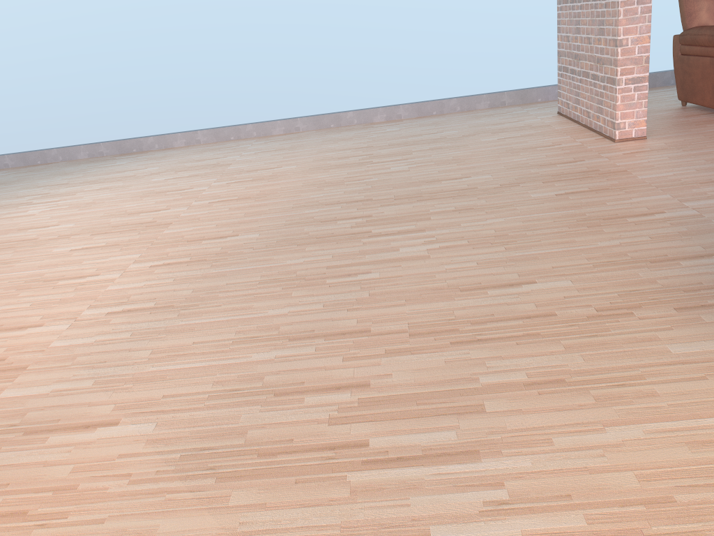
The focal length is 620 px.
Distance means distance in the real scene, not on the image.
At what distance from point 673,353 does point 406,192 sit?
212cm

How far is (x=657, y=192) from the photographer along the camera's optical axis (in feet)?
10.00

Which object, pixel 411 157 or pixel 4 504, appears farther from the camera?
pixel 411 157

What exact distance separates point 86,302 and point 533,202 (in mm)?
2167

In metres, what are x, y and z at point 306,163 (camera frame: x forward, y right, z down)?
(4.81, -0.39, -0.81)

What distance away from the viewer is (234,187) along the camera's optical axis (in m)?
4.35

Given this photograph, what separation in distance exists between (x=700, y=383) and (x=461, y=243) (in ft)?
4.25

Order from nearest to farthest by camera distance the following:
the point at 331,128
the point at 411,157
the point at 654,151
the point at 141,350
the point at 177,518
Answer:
1. the point at 177,518
2. the point at 141,350
3. the point at 654,151
4. the point at 411,157
5. the point at 331,128

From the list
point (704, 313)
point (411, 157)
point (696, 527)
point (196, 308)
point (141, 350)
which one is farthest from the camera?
point (411, 157)

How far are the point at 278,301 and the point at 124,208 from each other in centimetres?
226

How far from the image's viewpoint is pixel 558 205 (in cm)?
305

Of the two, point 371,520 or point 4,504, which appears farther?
point 4,504

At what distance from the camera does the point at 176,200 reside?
13.8 ft

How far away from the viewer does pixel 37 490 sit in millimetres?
1504

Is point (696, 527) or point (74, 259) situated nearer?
point (696, 527)

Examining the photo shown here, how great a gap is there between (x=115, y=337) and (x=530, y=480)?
1589 mm

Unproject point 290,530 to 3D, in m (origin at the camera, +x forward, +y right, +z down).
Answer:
(1.28, -0.14, 0.54)

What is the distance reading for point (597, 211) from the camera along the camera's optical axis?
290 centimetres

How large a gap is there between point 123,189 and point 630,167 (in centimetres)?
359

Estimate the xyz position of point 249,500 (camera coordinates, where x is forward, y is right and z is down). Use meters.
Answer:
(1.38, -0.24, 0.52)

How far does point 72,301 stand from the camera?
267 centimetres

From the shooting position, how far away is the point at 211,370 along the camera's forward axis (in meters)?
1.95

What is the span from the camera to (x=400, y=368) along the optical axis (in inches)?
71.7
